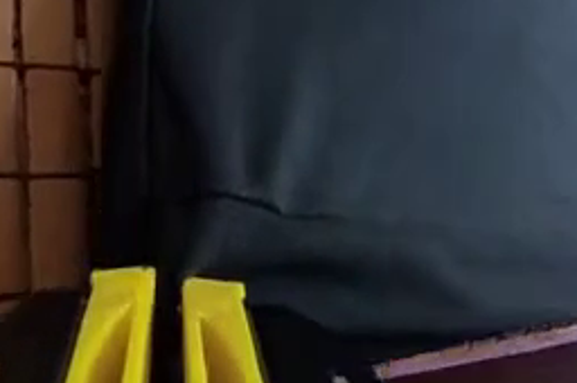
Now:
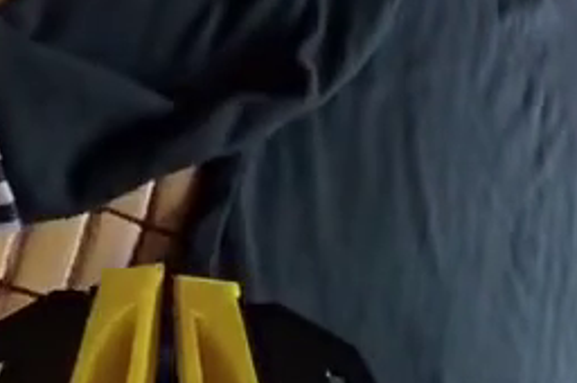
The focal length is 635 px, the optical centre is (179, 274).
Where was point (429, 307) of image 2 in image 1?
[426, 145]
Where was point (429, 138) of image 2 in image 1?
out of view
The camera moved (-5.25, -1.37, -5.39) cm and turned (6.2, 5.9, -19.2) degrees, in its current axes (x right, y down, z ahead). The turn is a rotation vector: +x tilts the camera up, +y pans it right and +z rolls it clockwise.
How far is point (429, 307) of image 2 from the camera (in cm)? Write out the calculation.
In image 1: (426, 145)
Lens distortion: too large to triangulate
Estimated depth ≈ 38.7 cm
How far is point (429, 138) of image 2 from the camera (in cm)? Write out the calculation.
In image 1: out of view, so can't triangulate
Estimated depth ≈ 39.0 cm
